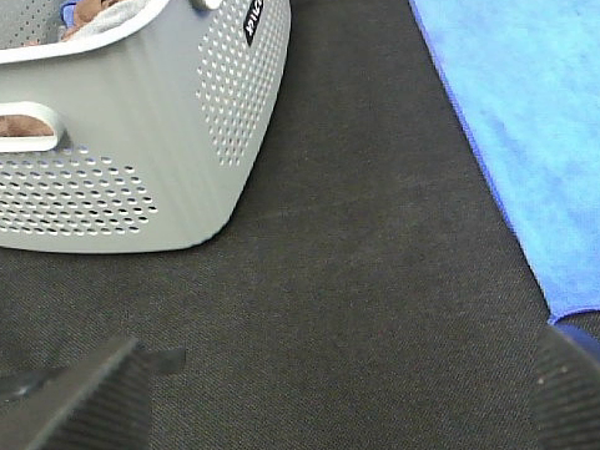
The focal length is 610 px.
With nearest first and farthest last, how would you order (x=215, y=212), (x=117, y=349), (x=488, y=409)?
(x=117, y=349) → (x=488, y=409) → (x=215, y=212)

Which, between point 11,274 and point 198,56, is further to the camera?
point 11,274

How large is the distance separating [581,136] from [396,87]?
0.16 meters

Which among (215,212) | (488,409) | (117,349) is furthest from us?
(215,212)

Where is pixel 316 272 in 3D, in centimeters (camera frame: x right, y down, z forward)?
(1.1, 3.3, 43.1)

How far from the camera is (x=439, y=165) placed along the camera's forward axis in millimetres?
476

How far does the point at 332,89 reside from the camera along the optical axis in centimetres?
55.1

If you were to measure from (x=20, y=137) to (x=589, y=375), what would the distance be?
1.134ft

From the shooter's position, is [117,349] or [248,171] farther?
[248,171]

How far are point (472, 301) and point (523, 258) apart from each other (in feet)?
0.16

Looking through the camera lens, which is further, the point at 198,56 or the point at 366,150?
the point at 366,150

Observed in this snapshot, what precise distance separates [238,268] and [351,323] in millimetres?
93

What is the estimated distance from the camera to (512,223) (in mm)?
432

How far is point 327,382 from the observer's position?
0.38m

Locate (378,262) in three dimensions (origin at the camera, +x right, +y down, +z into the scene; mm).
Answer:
(55, 26, 428)

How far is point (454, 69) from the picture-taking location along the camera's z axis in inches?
21.34

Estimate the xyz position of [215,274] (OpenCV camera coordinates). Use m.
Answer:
(-0.060, 0.035, 0.442)

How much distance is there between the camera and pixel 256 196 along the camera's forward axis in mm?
483

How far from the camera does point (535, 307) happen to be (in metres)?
0.39

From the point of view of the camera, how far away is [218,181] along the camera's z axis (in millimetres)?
432

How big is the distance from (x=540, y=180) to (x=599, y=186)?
4.1 cm

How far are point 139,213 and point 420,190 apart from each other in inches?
8.07

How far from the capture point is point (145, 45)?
32.5 cm
